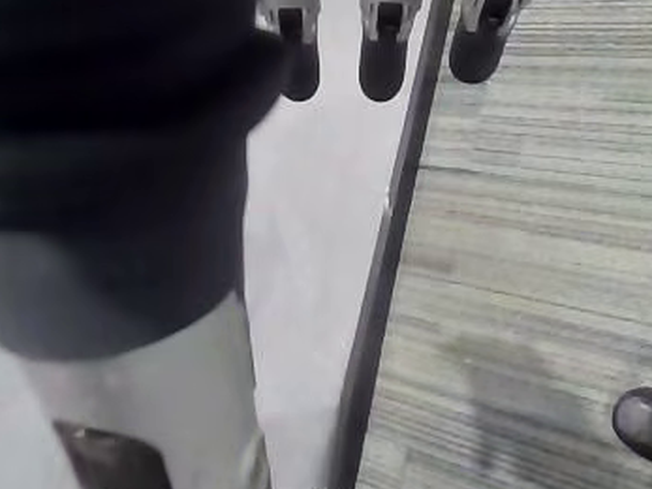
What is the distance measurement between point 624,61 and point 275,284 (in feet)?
1.552

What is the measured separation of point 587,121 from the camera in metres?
0.635

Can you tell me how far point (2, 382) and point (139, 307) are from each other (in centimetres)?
27.9

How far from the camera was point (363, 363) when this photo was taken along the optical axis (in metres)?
0.638

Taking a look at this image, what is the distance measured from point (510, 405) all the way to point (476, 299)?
0.381ft

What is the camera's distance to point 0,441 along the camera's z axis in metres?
0.292

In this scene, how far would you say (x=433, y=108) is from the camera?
70.7cm

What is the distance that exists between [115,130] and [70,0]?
1.0 cm

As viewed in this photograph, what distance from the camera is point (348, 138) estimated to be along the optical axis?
0.550 meters

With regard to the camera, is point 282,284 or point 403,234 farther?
point 403,234

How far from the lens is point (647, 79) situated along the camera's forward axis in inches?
24.36

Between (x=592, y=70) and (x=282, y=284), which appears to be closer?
(x=282, y=284)

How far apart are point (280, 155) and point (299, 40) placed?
0.312 metres

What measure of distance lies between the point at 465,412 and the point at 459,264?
0.164 m

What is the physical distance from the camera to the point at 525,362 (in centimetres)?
61.2

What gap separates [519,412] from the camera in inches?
23.74

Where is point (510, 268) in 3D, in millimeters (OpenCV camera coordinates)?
(205, 25, 637)

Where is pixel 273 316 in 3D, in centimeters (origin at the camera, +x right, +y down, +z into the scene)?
(-4.5, 6.0, 48.2)

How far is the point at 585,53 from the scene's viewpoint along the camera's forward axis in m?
0.650

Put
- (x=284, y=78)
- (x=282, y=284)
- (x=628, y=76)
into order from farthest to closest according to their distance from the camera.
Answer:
(x=628, y=76)
(x=282, y=284)
(x=284, y=78)

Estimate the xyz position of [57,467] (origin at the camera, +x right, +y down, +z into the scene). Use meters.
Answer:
(-0.150, 0.124, 0.323)

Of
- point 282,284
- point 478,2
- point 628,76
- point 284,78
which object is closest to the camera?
point 284,78
